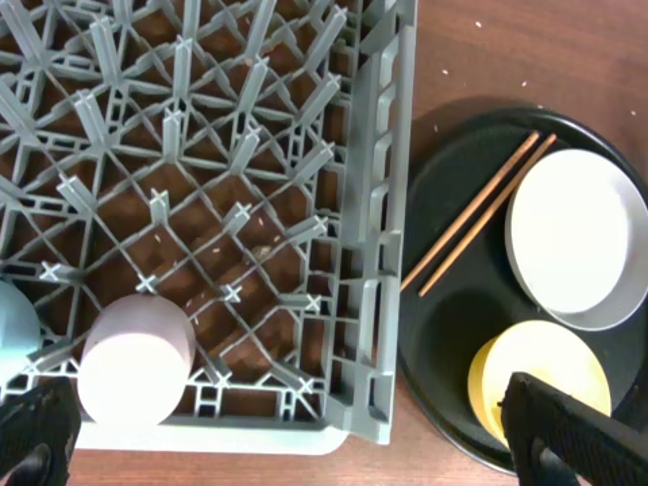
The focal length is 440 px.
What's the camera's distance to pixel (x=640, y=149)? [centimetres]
The camera is 54.7 cm from pixel (x=640, y=149).
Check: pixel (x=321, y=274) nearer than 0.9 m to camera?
yes
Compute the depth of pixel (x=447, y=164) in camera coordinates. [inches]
Its depth is about 17.7 in.
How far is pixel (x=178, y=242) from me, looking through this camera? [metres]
That's 0.341 m.
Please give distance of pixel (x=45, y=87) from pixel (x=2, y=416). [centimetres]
approx 34.4 cm
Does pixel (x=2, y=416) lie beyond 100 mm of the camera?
no
